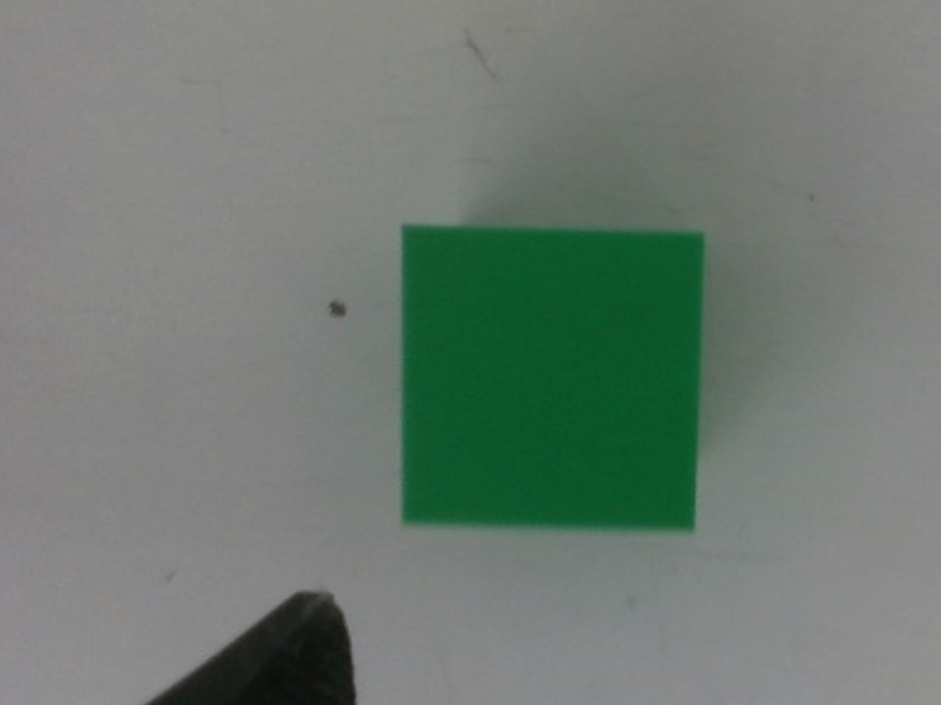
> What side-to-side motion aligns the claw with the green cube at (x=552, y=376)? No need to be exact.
left by 2 centimeters
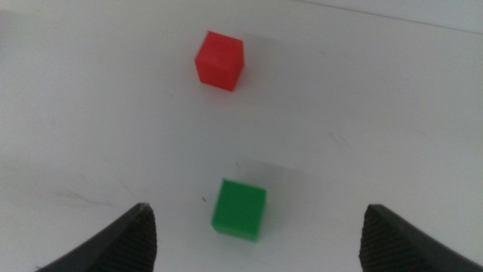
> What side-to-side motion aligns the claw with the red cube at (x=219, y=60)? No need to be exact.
left by 4 centimeters
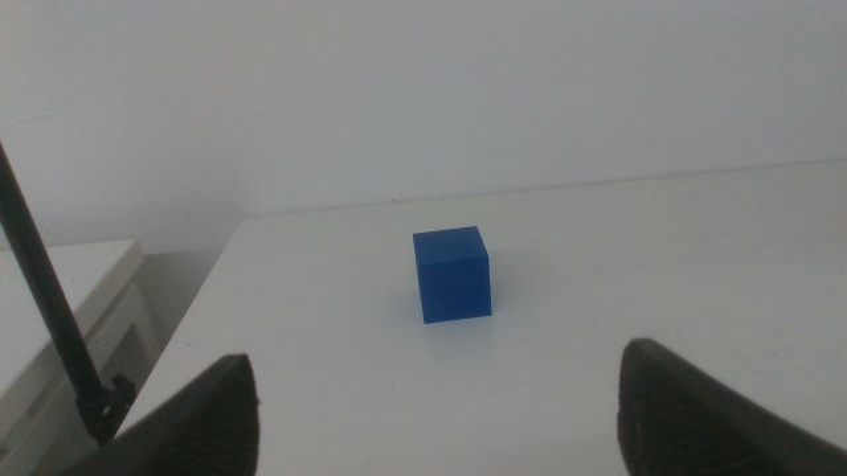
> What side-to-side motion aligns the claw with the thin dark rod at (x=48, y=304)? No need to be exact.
left by 26 centimeters
